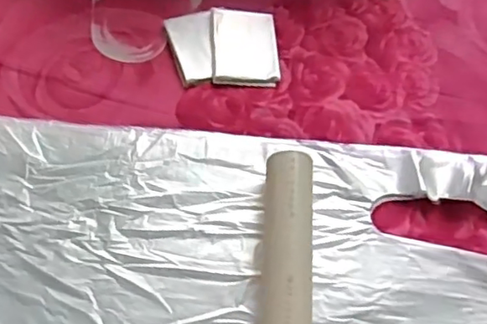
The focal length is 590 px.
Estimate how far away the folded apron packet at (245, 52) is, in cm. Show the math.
Edge pixels: (243, 11), (243, 86)
Physical span ≈ 7.4 cm
Span in pixels = 86 - 11 = 75 px
Depth = focal length · physical span / span in pixels = 590 · 7.4 / 75 = 58.2 cm
